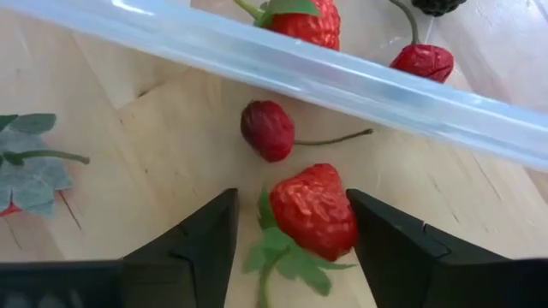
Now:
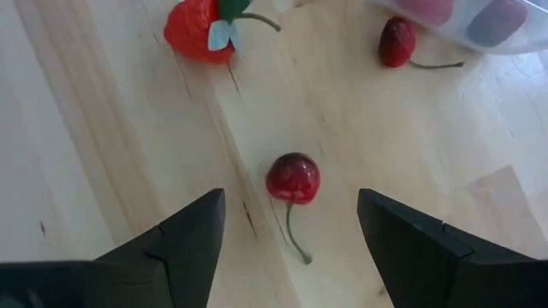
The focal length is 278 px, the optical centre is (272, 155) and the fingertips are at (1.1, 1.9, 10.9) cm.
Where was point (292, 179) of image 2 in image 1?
out of view
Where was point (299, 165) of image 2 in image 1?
out of view
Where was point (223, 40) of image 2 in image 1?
[4, 201]
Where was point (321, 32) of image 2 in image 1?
[178, 125]
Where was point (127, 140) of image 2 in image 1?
out of view
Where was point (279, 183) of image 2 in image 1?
out of view
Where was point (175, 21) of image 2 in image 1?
out of view
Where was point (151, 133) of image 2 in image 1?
out of view
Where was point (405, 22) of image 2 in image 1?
[270, 107]
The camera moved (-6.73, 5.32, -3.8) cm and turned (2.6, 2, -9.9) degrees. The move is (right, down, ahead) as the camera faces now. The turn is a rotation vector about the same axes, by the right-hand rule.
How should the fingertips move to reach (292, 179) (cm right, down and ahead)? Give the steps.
Match in image 1: out of view, so can't triangulate
Depth ~ 12.4 cm
Right of the camera = (x - centre x) * depth / focal length = (292 - 272) * 12.4 / 278 = 0.9 cm
Down from the camera = (y - centre y) * depth / focal length = (179 - 155) * 12.4 / 278 = 1.1 cm
From the fingertips = (right, down, depth) - fingertips = (0.9, 1.1, 12.4) - (1.1, 1.9, 10.9) = (-0.2, -0.8, 1.5) cm
Would the fingertips close on that exact spot? no
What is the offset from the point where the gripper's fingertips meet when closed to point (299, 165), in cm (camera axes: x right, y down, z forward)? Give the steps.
Match in image 1: out of view, so can't triangulate
Depth ~ 12.3 cm
Right of the camera = (x - centre x) * depth / focal length = (299 - 272) * 12.3 / 278 = 1.2 cm
Down from the camera = (y - centre y) * depth / focal length = (165 - 155) * 12.3 / 278 = 0.4 cm
From the fingertips = (right, down, depth) - fingertips = (1.2, 0.4, 12.3) - (1.1, 1.9, 10.9) = (0.1, -1.5, 1.4) cm
Would the fingertips close on that exact spot? no
